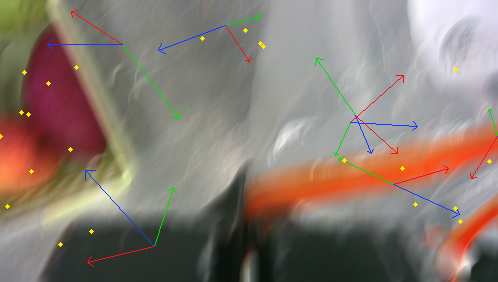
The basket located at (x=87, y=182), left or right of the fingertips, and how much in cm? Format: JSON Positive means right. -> {"right_cm": -13.2}
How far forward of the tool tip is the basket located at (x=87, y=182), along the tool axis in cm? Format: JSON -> {"result_cm": 2.5}
